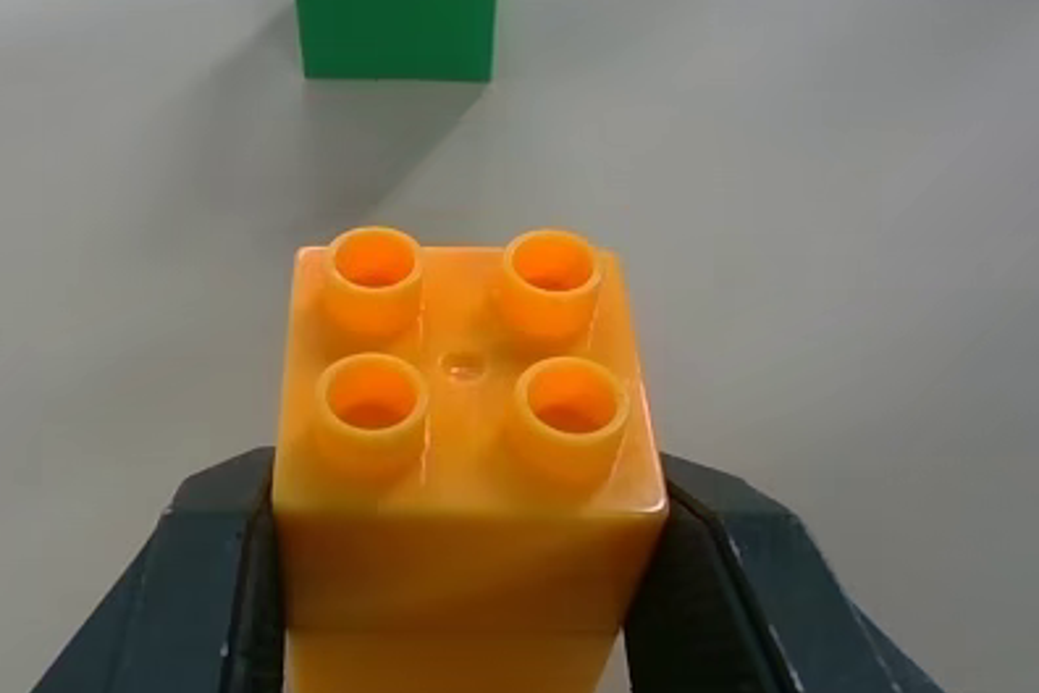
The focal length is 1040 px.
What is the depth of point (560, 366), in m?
0.082
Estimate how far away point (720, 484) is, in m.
0.083
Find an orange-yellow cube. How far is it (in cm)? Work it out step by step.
Pixel: (468, 479)
Edge pixels: (276, 469), (659, 475)
Apparent span = sqrt((659 - 276)**2 + (475 - 469)**2) = 383 px
Real span ~ 3.0 cm
Depth = focal length * real span / apparent span = 1040 * 3.0 / 383 = 8.1 cm
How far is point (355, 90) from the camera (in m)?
0.161
